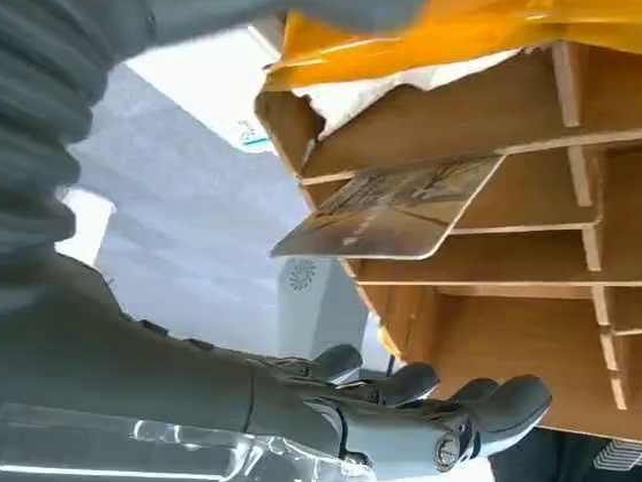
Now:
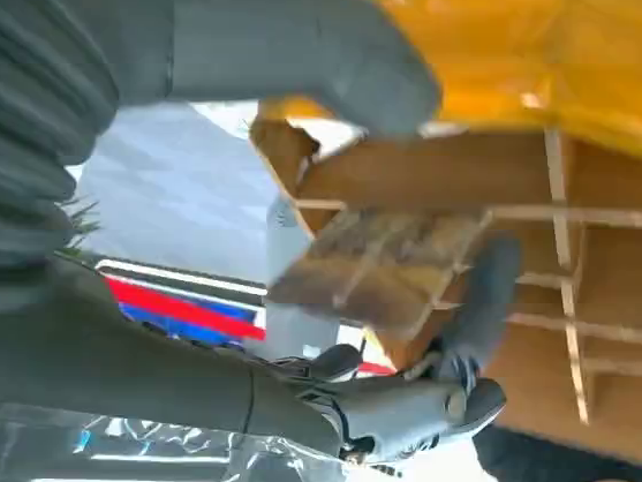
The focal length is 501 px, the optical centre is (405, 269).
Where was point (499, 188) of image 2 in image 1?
[510, 129]
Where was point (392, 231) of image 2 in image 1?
[402, 184]
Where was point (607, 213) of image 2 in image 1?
[626, 132]
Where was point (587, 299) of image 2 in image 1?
[612, 252]
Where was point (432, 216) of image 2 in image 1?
[443, 166]
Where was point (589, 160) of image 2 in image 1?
[601, 87]
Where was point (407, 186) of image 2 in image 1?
[415, 144]
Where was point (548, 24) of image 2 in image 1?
out of view
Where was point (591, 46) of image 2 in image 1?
out of view
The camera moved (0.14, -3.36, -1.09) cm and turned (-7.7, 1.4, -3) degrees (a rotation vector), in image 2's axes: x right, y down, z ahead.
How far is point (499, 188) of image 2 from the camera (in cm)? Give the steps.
Same point in image 1: (510, 129)
Lens distortion: small
With the camera's turn undone = (510, 129) rotated by (7.7, -1.4, 3) degrees = (511, 60)
Shift in y = 60 - 188 = -128 px
Pixels from centre = 60 - 269 = -209 px
Depth = (focal length · move down - pixels from centre · move ahead) / shift = (501 · (-3.36) - (-209) · (-1.09)) / (-128) = (-1683.36 - 227.81) / (-128) = -1911.17 / (-128) = 14.9 cm
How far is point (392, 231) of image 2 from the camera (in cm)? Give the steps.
Same point in image 1: (402, 184)
Lens distortion: small
With the camera's turn undone = (402, 184) rotated by (7.7, -1.4, 3) degrees = (396, 112)
Shift in y = 112 - 231 = -119 px
Pixels from centre = 112 - 269 = -157 px
Depth = (focal length · move down - pixels from centre · move ahead) / shift = (501 · (-3.36) - (-157) · (-1.09)) / (-119) = (-1683.36 - 171.13) / (-119) = -1854.49 / (-119) = 15.6 cm
